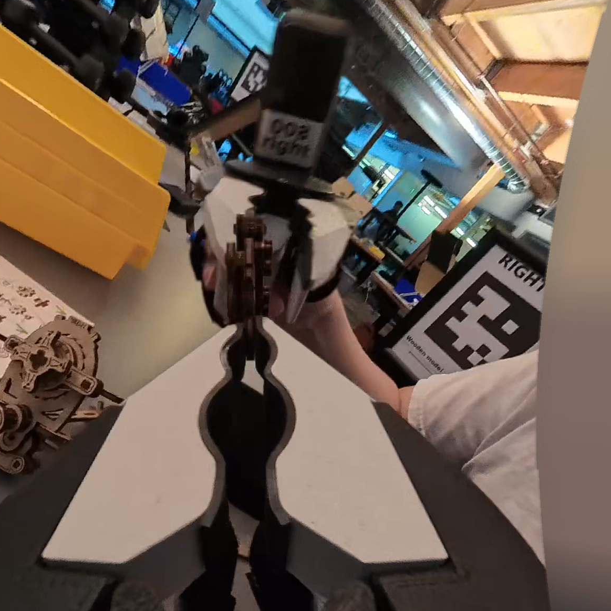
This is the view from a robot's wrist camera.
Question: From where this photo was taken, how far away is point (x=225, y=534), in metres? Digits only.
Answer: 0.229

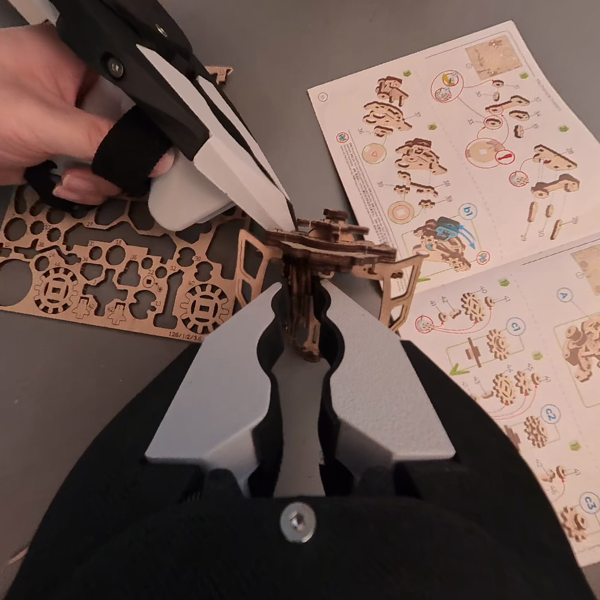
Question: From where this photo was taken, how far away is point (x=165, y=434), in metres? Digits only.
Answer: 0.068

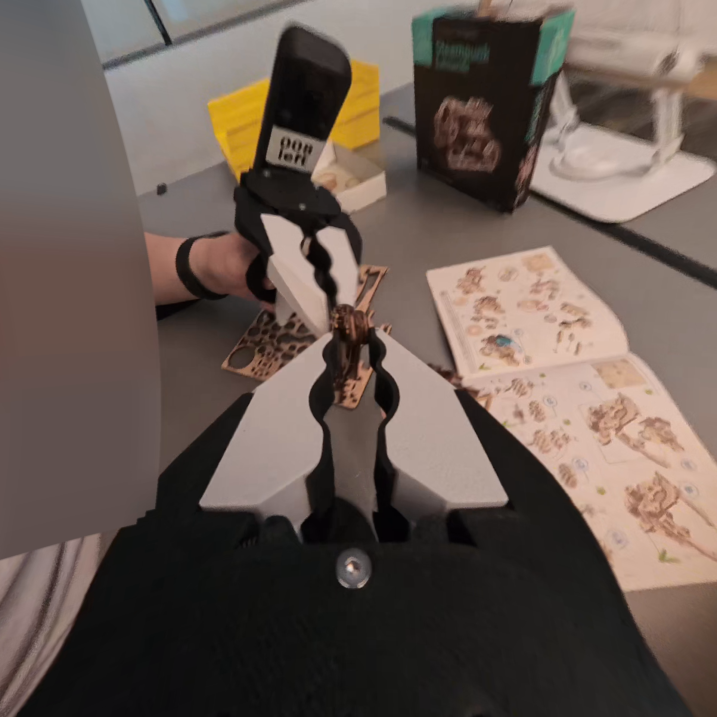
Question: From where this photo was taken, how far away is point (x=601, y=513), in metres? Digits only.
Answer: 0.196

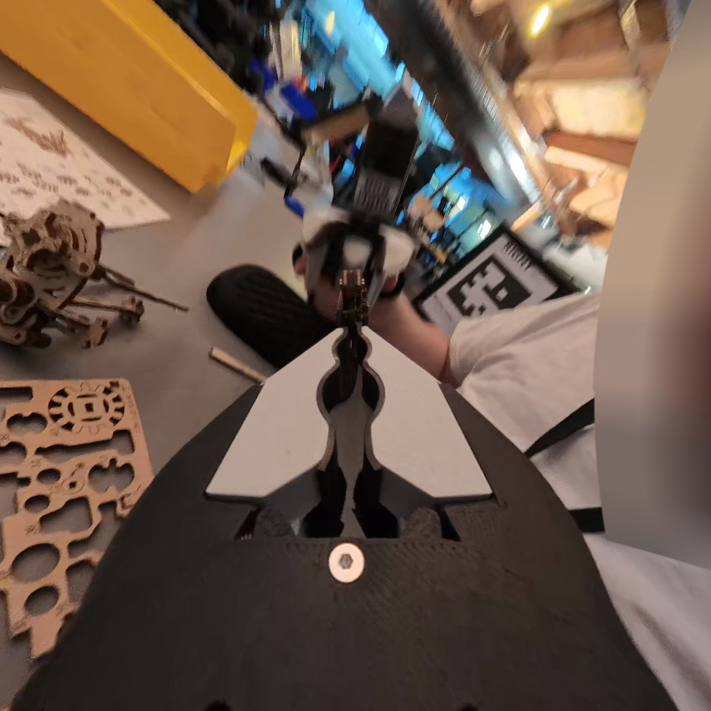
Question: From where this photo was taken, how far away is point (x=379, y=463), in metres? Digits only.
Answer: 0.071

